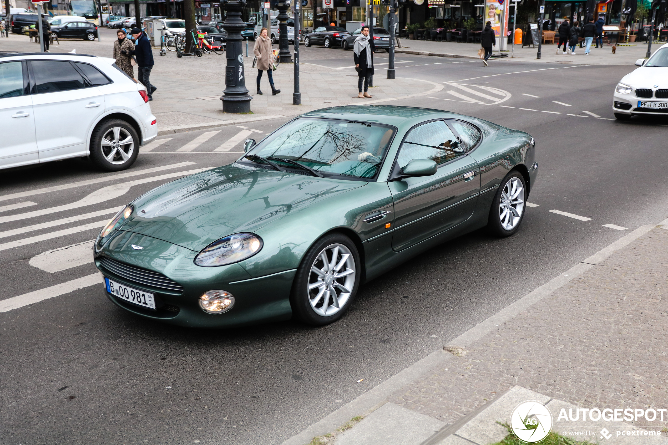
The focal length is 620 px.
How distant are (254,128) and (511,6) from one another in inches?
1418

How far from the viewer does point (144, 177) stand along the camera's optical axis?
891 cm

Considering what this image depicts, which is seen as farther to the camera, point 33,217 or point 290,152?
point 33,217

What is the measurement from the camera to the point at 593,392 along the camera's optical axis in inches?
129

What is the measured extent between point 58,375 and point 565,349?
9.91 ft

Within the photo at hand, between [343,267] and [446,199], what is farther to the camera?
[446,199]

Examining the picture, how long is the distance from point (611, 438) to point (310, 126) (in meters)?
3.50

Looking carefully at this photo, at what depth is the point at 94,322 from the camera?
14.3ft

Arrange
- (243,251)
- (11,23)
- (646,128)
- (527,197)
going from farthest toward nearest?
(11,23) → (646,128) → (527,197) → (243,251)

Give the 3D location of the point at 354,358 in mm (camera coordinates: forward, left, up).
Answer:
(3879, -128, -846)

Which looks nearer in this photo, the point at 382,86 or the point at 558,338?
the point at 558,338

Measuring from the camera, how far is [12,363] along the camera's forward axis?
12.4ft

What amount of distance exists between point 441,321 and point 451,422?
140 cm

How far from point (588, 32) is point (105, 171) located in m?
33.0

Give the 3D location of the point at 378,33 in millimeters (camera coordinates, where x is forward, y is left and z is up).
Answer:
(38625, -2762, 11733)

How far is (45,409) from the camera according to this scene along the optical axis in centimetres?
332

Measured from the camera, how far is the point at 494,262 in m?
5.59

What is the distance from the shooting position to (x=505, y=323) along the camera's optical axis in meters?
4.17

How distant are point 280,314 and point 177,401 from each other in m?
0.89

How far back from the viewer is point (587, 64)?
2909cm

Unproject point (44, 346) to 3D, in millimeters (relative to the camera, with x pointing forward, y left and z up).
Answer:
(3990, 1853, -795)

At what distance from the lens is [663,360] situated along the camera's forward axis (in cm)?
364

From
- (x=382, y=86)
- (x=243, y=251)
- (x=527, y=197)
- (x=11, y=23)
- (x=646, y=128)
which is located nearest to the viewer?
(x=243, y=251)
